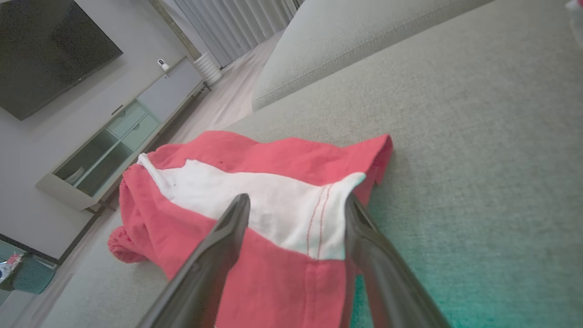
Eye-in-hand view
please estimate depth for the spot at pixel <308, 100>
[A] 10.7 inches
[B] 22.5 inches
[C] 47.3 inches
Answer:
A
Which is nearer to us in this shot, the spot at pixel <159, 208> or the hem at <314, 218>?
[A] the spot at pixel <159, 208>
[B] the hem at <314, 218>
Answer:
B
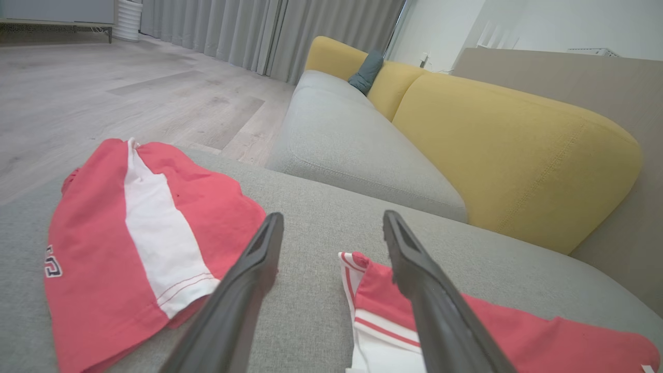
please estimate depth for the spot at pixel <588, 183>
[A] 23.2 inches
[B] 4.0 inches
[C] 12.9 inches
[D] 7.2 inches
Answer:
A
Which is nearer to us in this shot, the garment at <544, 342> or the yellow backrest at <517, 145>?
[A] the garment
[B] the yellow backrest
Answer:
A
